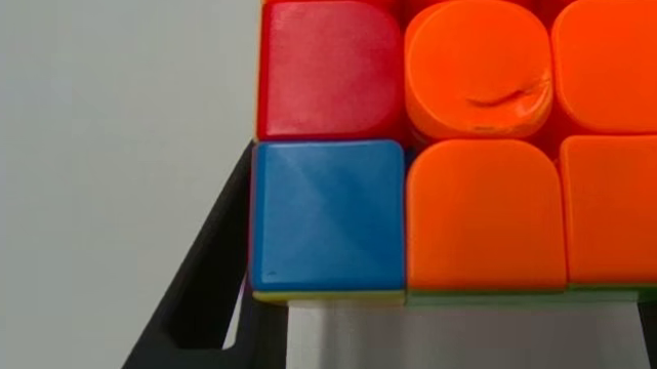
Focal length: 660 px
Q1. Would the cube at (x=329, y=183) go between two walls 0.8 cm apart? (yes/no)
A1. No.

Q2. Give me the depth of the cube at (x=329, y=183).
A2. ~3.4 in.

